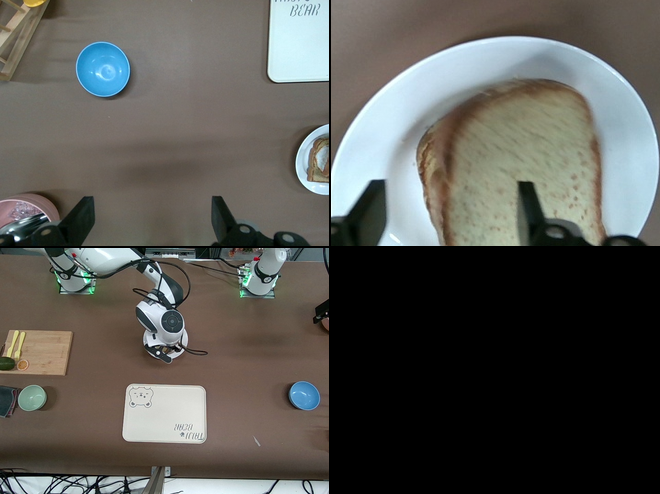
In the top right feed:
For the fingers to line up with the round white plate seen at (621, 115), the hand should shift 109 mm right.
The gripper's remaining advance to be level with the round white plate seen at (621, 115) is 77 mm.
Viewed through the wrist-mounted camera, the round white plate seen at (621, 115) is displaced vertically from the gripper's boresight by 20 mm up.
